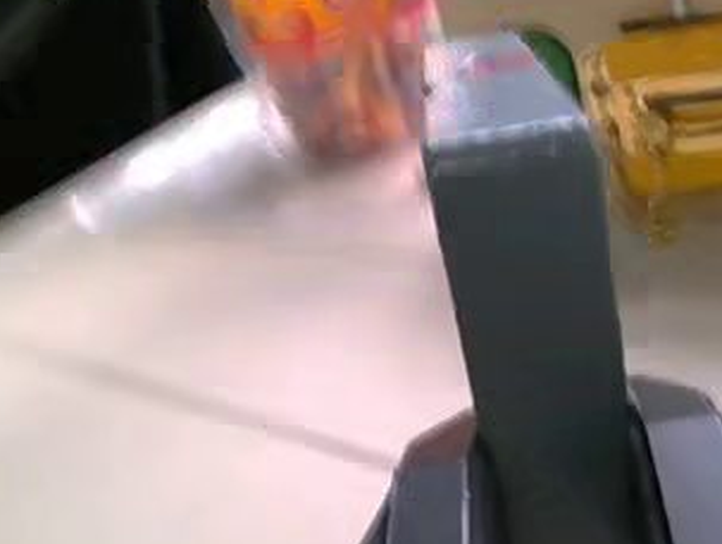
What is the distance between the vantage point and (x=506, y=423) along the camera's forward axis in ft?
0.27

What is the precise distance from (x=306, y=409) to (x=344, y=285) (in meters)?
0.09

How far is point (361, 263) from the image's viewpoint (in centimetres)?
44.3

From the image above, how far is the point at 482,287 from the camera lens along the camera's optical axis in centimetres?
8.0

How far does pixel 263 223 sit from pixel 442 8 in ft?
0.53

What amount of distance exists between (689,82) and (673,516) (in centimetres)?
29.8

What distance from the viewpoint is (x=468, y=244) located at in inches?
3.13

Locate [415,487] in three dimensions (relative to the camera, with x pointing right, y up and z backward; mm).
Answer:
(5, -19, -79)

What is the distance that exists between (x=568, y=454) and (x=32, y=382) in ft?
1.29

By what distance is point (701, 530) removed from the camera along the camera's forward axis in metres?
0.07

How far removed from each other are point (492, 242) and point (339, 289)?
0.35 meters

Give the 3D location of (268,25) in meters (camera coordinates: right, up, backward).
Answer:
(-0.048, 0.131, -0.531)

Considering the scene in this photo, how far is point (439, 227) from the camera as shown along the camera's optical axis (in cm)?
8.0

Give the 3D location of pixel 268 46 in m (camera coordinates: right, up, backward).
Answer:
(-0.049, 0.122, -0.542)

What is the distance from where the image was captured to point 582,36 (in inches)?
13.94

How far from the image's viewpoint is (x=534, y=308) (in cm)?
8.0

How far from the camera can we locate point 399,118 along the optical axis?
555 millimetres
